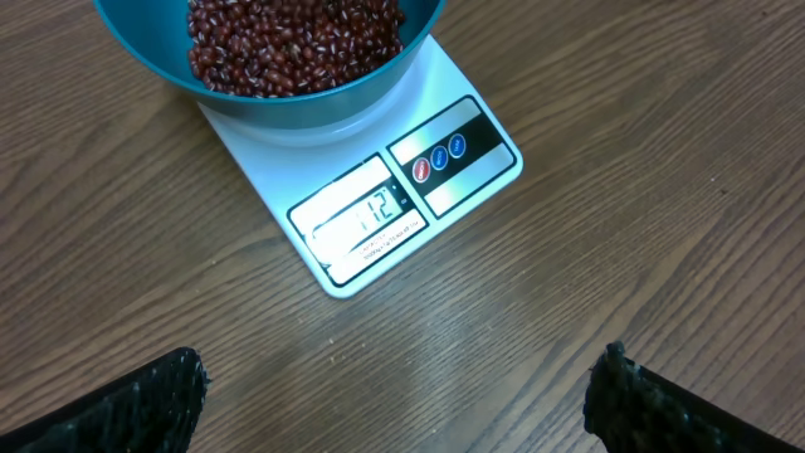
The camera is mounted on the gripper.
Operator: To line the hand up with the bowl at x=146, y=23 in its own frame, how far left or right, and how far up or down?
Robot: 12.9 cm to the left, 7.5 cm up
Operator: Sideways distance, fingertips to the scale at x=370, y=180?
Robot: 2.1 cm to the left
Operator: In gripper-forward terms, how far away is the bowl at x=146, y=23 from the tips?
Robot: 15.6 cm
